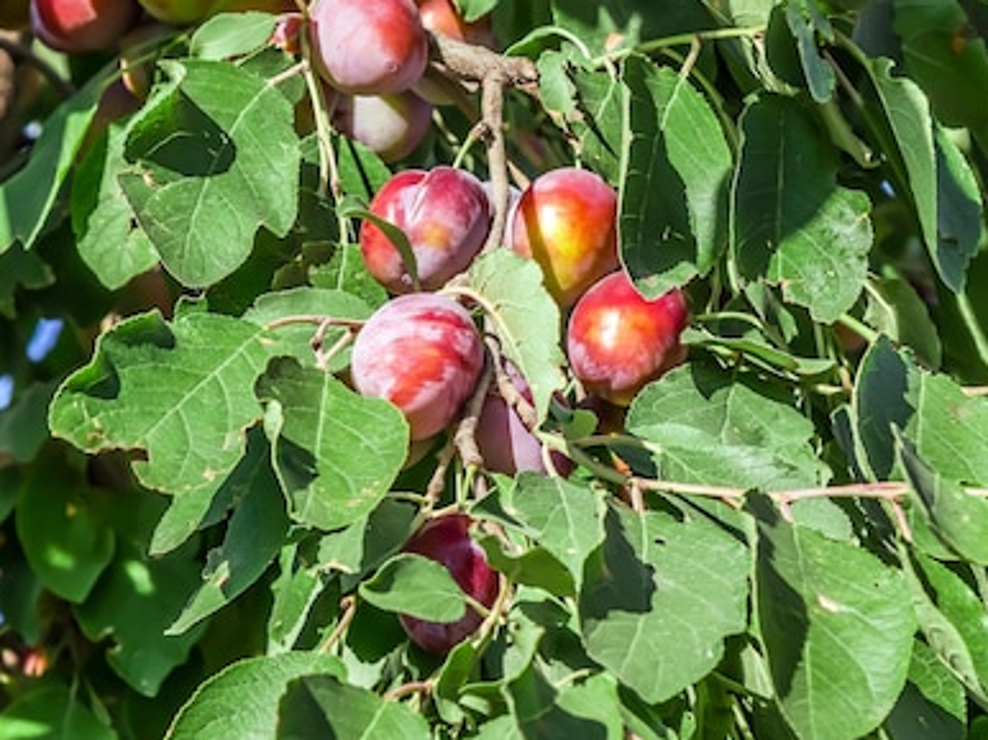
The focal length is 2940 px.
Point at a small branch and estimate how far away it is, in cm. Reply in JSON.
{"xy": [495, 154], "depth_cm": 95.5}
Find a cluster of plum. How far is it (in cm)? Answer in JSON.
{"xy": [454, 352], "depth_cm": 87.7}
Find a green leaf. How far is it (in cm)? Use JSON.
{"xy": [830, 633], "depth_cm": 82.2}
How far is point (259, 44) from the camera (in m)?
0.998
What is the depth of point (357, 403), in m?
0.863
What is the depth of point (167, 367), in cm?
88.1
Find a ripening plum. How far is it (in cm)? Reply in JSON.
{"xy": [418, 359], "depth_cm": 87.0}
